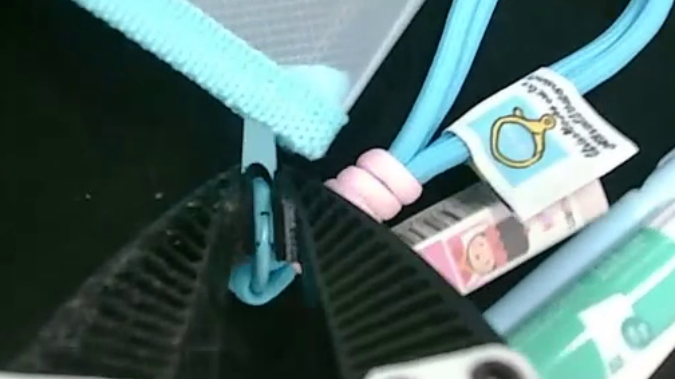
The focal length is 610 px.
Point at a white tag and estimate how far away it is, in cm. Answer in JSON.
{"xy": [537, 141], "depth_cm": 13.6}
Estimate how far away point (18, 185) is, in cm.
12.5
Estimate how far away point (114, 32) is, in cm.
12.9
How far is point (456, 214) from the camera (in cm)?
14.1
